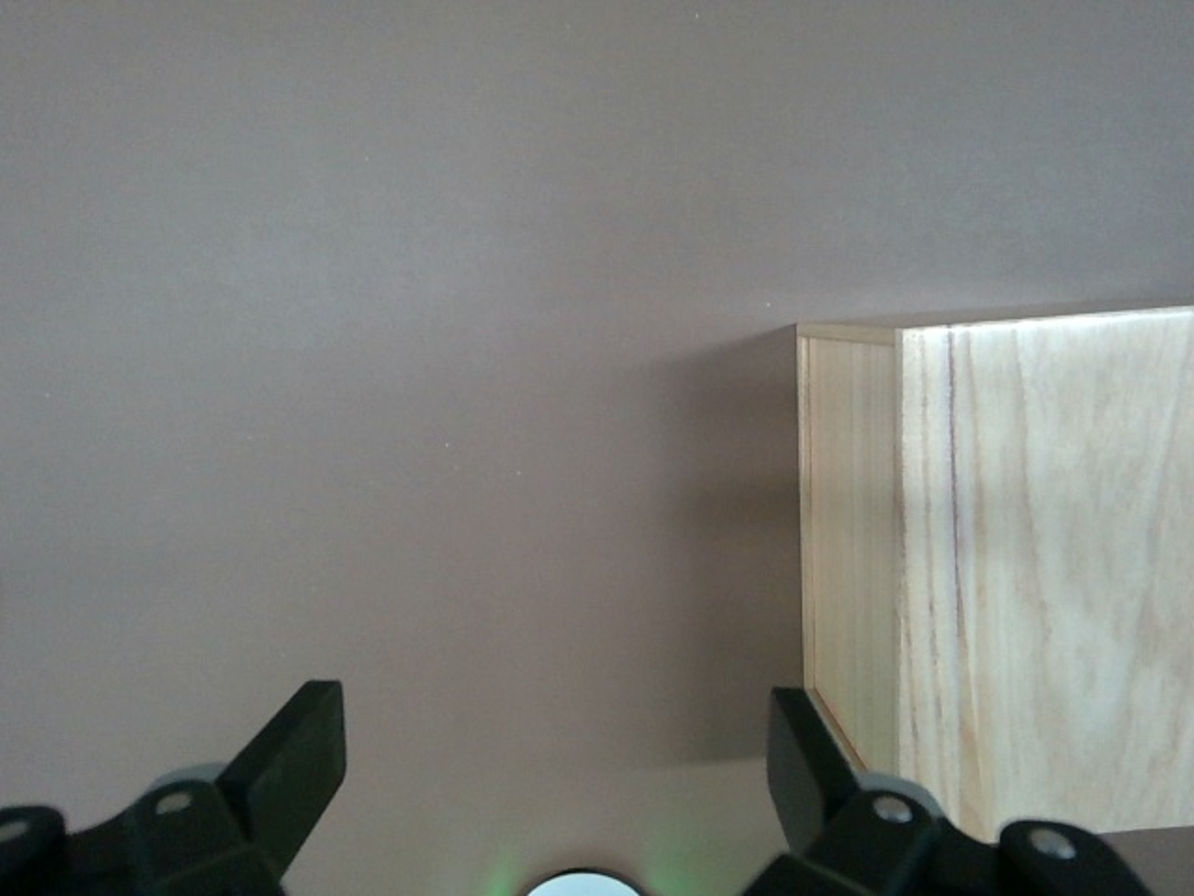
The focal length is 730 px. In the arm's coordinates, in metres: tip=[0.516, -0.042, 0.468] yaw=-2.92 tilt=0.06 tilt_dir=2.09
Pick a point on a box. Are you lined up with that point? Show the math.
Box: at (1010, 560)
Going straight down, the gripper lands at: (581, 446)
Gap right in the image ≈ 0.263 m
Gap up in the image ≈ -0.048 m
Image right, in the arm's axes = (cos(yaw), sin(yaw)) = (cos(-2.92), sin(-2.92)) = (-0.976, -0.220)
Image up, in the arm's axes = (-sin(yaw), cos(yaw)) = (0.220, -0.976)
Move = gap right · image right + gap up · image up = 0.263 · (-0.976, -0.220) + (-0.048) · (0.220, -0.976) = (-0.267, -0.011) m
Target = tip + move = (0.516, -0.042) + (-0.267, -0.011) = (0.249, -0.053) m
Distance to move = √((-0.267)² + (-0.011)²) = 0.267 m
Lined up (within 0.02 m)? 0.267 ≥ 0.02, so no
